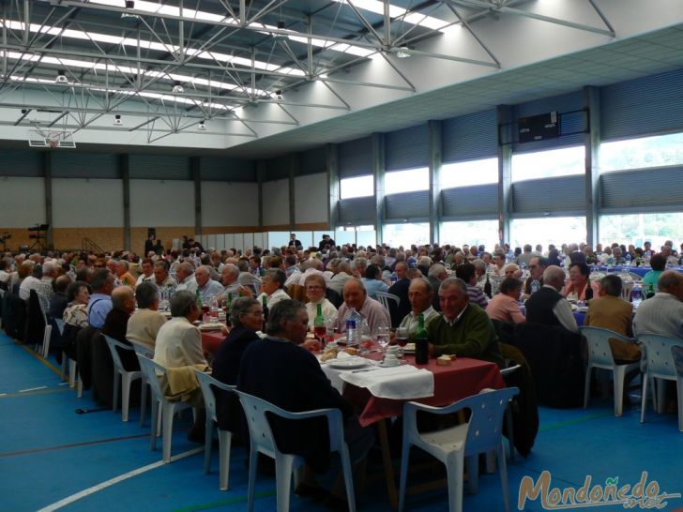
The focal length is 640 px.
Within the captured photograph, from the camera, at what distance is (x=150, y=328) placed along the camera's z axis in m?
5.38

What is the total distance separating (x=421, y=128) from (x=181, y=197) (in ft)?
40.8

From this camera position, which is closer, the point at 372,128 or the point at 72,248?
the point at 372,128

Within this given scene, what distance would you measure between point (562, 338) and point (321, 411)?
3.04 metres

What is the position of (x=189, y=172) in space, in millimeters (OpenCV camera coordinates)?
(-6866, -3805, 29031)

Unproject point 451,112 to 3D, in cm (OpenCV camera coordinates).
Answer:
(334, -434, 1942)

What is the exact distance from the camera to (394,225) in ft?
76.7

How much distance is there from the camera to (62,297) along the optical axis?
24.5ft

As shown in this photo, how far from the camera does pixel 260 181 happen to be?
30.5 m

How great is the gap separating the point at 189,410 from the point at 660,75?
14.0 metres

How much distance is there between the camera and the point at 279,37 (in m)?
15.6

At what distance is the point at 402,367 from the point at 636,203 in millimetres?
14211

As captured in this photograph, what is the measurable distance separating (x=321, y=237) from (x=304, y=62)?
23.7ft

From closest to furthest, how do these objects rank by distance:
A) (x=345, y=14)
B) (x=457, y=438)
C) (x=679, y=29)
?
(x=457, y=438)
(x=679, y=29)
(x=345, y=14)

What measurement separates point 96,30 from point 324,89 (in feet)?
22.0

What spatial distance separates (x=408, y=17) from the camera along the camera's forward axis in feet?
47.2

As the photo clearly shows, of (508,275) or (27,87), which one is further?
(27,87)

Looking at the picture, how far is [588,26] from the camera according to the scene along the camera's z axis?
11570 mm

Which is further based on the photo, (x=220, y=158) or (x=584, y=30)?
(x=220, y=158)

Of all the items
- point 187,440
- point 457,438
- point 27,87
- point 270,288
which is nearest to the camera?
point 457,438

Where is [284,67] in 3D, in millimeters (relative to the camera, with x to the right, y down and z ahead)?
(-1656, -5515, 18688)

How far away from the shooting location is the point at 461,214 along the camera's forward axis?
67.4 ft

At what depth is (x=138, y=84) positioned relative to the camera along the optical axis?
1575cm
